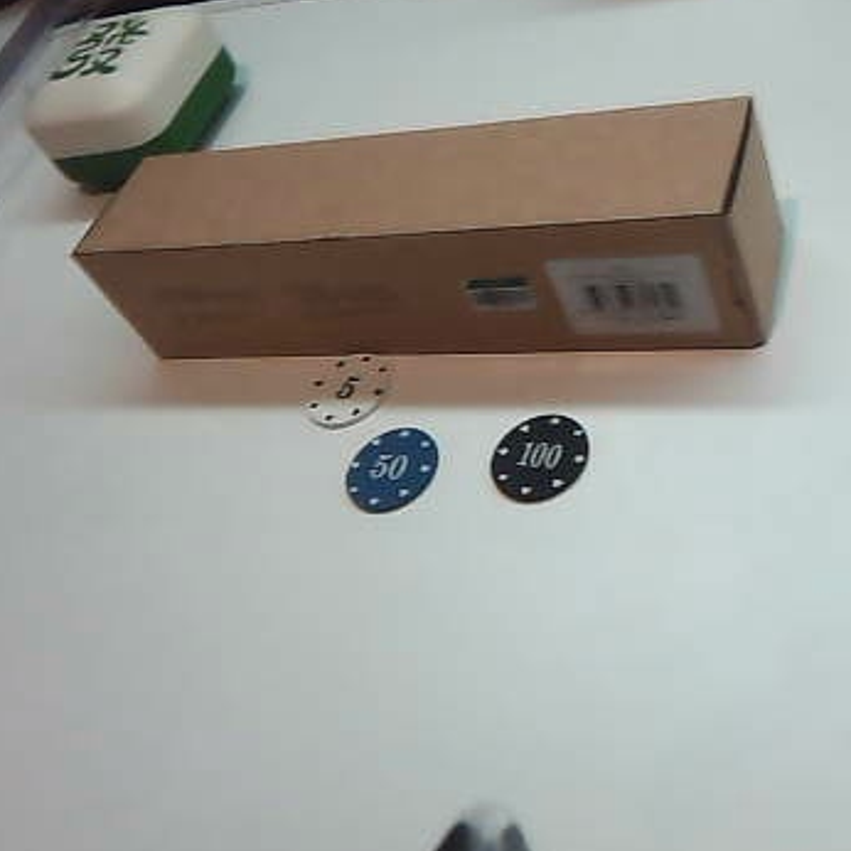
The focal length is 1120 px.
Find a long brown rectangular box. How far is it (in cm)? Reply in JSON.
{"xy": [441, 227], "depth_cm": 41.3}
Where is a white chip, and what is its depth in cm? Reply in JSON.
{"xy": [348, 392], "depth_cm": 47.0}
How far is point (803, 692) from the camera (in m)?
0.33
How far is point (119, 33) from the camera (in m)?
0.62
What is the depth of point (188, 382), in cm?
50.8
